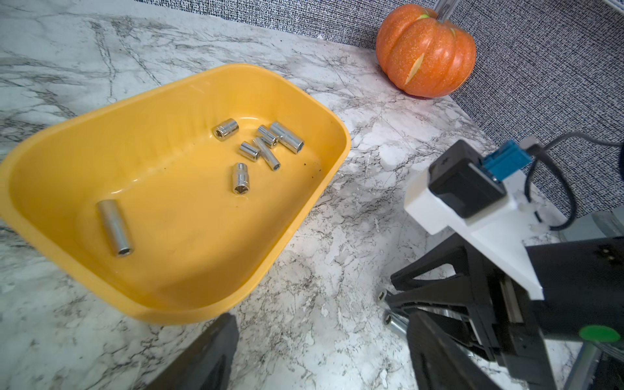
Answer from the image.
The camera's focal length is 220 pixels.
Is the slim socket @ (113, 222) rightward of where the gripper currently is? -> nope
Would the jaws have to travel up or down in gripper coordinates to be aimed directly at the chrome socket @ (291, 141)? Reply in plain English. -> It's up in the gripper's frame.
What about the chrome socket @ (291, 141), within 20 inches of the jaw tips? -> yep
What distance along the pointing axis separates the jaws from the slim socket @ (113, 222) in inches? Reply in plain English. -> It's 3.0 inches.
